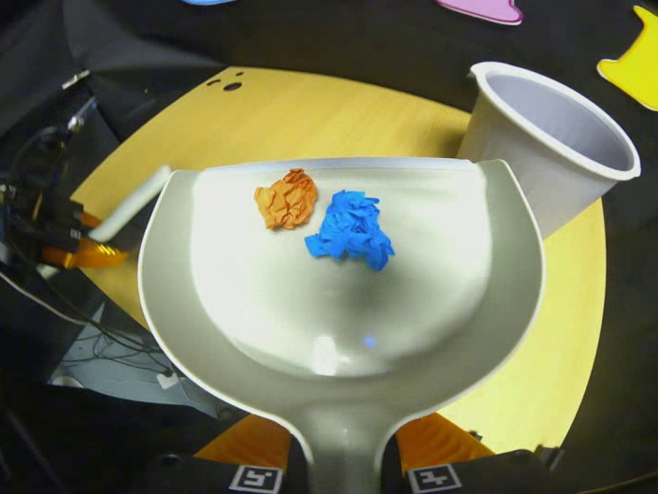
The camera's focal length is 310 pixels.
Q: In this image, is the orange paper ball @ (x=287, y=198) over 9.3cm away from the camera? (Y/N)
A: Y.
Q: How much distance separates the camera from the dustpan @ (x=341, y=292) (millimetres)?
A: 151mm.
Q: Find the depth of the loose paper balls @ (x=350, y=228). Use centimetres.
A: 15.7cm.
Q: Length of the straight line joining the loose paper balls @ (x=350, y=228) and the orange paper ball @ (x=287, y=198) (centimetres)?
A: 4.1cm.
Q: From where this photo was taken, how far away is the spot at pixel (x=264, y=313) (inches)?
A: 5.8in.
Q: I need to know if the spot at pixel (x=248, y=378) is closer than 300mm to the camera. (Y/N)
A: Y.
